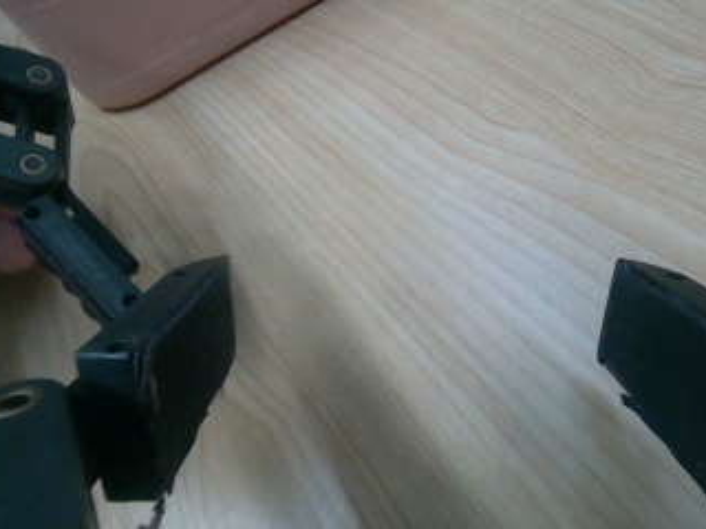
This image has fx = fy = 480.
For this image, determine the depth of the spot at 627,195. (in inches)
Approx. 5.3 inches
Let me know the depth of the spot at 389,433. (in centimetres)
Approx. 11.6 centimetres
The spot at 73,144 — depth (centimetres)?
Approx. 22.8 centimetres
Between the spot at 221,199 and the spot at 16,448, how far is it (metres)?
Approx. 0.137 metres
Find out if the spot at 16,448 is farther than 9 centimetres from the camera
No
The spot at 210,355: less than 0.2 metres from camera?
Yes
